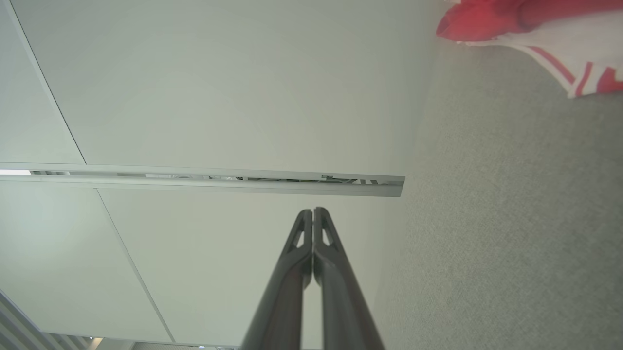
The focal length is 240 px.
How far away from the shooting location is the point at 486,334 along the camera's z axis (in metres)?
0.181

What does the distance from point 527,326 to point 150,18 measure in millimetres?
801

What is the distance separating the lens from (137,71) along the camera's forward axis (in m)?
0.586

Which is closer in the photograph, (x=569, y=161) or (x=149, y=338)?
(x=569, y=161)

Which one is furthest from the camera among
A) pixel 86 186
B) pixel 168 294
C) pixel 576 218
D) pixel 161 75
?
pixel 168 294

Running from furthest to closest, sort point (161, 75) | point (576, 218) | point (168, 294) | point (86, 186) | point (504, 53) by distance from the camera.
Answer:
1. point (168, 294)
2. point (86, 186)
3. point (161, 75)
4. point (504, 53)
5. point (576, 218)

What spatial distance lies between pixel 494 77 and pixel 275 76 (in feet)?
1.672

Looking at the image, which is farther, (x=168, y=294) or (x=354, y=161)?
(x=168, y=294)

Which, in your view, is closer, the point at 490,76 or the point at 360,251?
the point at 490,76

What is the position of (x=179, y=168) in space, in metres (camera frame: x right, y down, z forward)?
(-0.398, -0.080, 0.722)

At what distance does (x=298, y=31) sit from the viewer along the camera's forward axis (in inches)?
21.38

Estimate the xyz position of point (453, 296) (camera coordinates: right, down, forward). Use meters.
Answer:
(0.136, 0.098, 0.227)

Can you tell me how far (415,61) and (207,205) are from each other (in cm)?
72.1

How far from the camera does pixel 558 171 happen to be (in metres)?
0.133

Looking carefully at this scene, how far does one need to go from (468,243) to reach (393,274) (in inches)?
9.14

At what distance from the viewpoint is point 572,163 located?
0.125 meters

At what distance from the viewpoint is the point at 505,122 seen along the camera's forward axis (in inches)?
6.86

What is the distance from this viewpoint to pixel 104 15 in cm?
52.2

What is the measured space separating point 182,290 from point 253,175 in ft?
2.099

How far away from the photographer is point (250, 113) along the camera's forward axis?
64.1 centimetres

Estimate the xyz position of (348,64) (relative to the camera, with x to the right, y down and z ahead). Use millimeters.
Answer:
(89, -315, 575)

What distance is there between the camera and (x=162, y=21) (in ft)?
1.748

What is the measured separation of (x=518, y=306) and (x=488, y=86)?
0.170 meters
